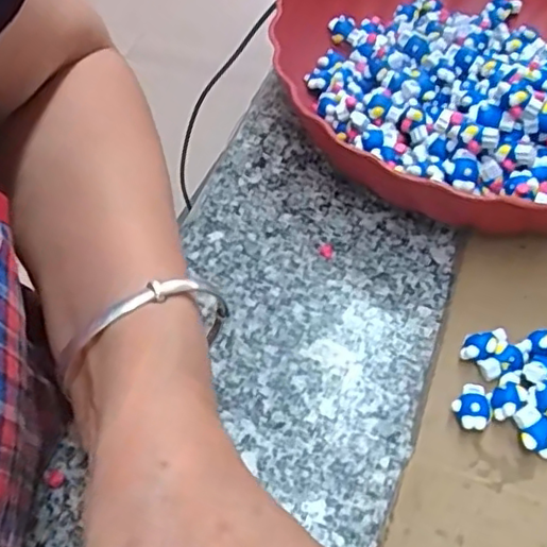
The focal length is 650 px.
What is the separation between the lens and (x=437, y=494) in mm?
258

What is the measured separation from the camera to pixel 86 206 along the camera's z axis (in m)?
0.25

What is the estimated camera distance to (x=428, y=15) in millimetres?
429

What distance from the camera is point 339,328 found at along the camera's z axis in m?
0.31

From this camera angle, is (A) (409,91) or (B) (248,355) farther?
(A) (409,91)

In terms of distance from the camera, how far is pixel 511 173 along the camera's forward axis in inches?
12.33

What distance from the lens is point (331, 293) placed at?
32.1 centimetres

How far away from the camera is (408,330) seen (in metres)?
0.31

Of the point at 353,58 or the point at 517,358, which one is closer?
the point at 517,358

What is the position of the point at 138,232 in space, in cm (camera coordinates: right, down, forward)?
(-4.9, -1.5, 24.3)

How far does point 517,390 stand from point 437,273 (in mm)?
79

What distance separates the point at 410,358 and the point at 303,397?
0.05 metres

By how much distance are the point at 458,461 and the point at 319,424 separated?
60 mm

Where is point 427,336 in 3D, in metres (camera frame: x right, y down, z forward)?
(0.073, 0.030, 0.307)

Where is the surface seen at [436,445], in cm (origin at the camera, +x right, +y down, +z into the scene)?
(6.9, 7.3, 27.1)

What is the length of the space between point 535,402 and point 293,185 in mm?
172

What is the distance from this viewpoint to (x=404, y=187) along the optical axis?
0.31 metres

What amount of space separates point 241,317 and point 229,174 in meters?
0.10

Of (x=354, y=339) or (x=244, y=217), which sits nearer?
(x=354, y=339)

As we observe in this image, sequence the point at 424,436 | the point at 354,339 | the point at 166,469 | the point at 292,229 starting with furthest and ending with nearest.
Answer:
the point at 292,229
the point at 354,339
the point at 424,436
the point at 166,469

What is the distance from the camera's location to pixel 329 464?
26.8cm

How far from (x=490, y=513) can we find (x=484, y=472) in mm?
17

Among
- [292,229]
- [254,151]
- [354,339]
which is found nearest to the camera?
[354,339]
